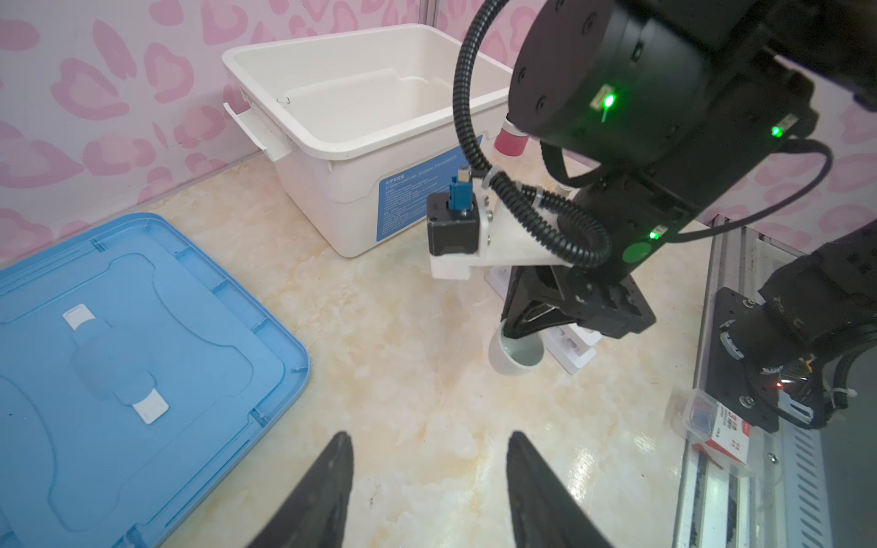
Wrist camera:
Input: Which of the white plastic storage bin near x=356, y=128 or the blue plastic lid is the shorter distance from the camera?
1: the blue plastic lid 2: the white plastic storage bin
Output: 1
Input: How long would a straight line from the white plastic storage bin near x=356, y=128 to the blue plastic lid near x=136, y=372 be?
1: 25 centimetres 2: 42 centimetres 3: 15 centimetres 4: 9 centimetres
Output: 2
